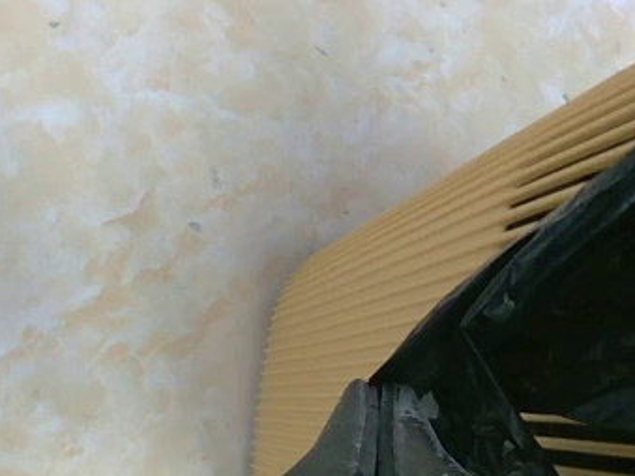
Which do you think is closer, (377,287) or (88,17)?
(377,287)

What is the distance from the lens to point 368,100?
43.4 centimetres

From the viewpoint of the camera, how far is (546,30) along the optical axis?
48.8cm

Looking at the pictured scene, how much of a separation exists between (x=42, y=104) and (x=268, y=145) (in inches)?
4.13

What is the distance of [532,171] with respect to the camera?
0.804ft

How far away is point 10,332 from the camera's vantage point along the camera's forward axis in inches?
13.78

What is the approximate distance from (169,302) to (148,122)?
0.278 feet

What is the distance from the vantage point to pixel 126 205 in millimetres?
378

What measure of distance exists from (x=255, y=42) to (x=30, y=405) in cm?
20.4

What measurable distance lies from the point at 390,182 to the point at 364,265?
10.8cm

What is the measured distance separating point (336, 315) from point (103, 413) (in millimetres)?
113

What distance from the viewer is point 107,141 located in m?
0.38

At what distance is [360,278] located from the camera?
328 millimetres

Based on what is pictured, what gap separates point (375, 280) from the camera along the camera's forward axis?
0.32m

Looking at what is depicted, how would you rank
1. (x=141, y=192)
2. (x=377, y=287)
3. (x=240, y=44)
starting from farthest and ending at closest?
(x=240, y=44), (x=141, y=192), (x=377, y=287)

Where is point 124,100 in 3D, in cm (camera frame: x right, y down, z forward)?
(-8.8, -6.3, 38.7)

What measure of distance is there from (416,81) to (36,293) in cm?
22.5

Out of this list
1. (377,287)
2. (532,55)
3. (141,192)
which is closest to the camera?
(377,287)

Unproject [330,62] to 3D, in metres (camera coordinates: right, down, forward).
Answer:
(0.008, -0.090, 0.430)

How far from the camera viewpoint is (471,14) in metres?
0.47

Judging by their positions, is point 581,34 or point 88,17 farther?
point 581,34

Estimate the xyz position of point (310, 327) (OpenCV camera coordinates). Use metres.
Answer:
(-0.003, 0.039, 0.353)

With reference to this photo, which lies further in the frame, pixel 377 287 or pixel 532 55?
pixel 532 55
